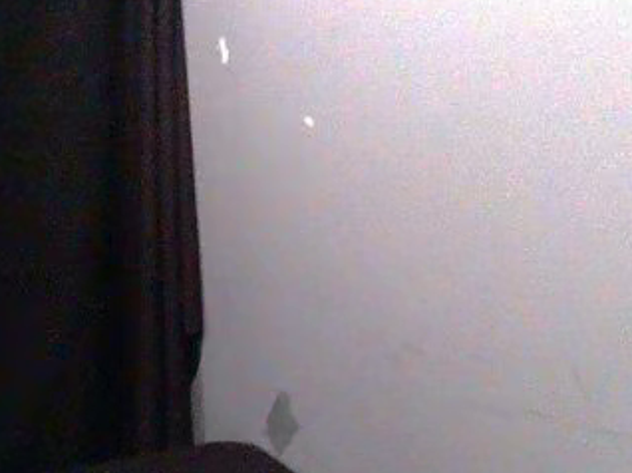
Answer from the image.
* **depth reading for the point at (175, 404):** 102.0 cm
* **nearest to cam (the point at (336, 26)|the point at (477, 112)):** the point at (477, 112)
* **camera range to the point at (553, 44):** 52.4 cm
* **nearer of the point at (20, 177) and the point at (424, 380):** the point at (424, 380)
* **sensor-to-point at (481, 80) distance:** 57.8 cm
